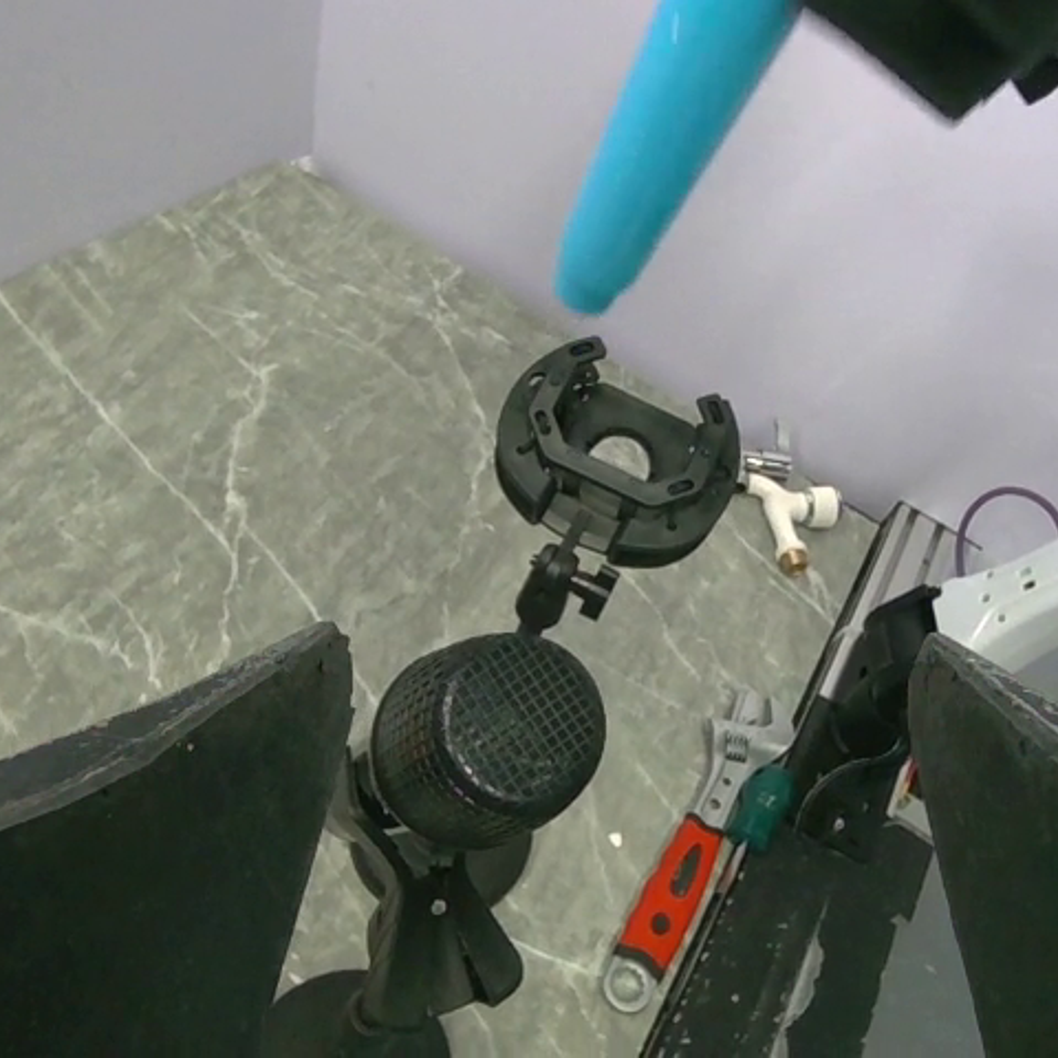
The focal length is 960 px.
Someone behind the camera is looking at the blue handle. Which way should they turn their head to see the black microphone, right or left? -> left
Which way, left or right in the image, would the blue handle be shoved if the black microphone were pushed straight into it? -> right
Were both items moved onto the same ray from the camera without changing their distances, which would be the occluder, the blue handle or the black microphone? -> the black microphone
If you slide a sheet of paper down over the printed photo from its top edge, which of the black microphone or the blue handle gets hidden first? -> the blue handle
